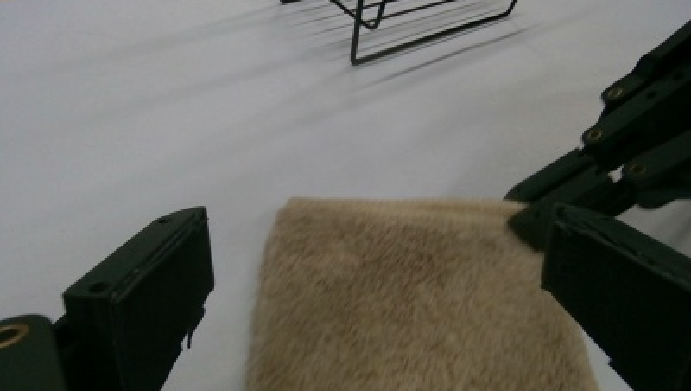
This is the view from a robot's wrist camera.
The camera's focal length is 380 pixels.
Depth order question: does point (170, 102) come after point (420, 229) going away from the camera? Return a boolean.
true
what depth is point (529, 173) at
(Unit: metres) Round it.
0.24 meters
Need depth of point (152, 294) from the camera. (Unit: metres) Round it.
0.07 meters
